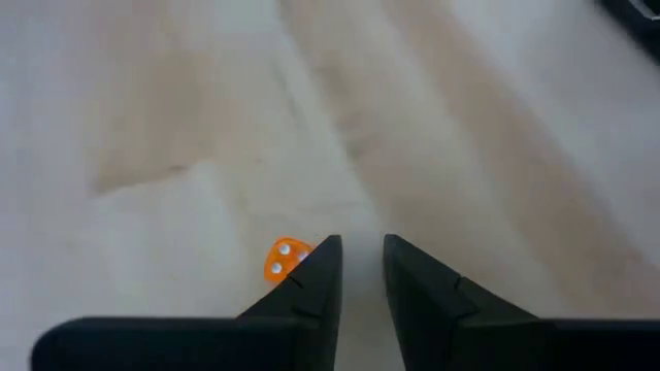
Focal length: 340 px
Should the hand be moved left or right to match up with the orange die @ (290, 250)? Left
